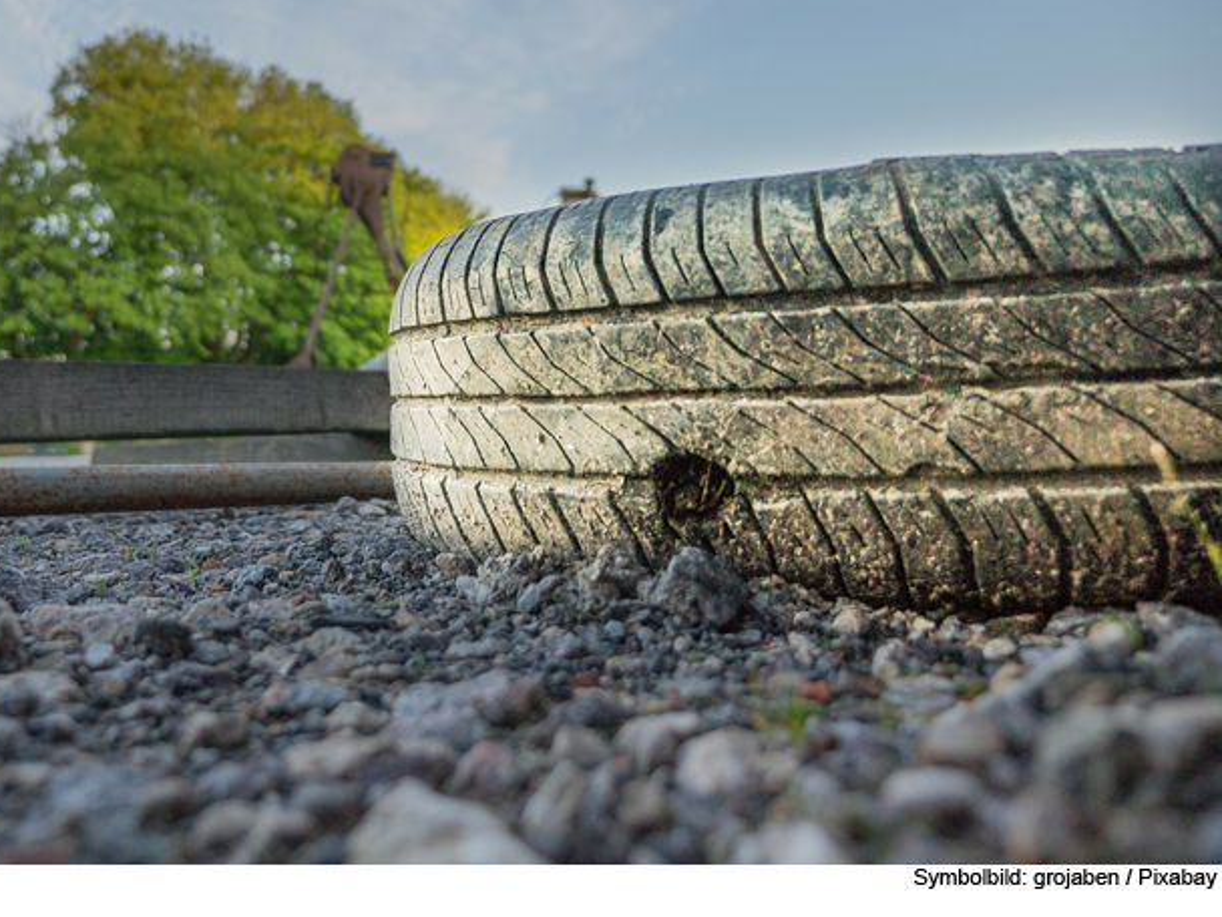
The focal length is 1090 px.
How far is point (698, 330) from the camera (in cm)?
43.2
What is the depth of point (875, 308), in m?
0.409
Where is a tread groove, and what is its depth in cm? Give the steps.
Location: (915, 226)
Opposite edges: (887, 163), (941, 284)
Span in the image = √((941 − 887)² + (284 − 163)²) = 133 px
Physical span ≈ 4.9 cm
Depth = focal length × physical span ÷ span in the image = 1090 × 4.9 ÷ 133 = 40.2 cm
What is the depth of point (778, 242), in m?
0.422
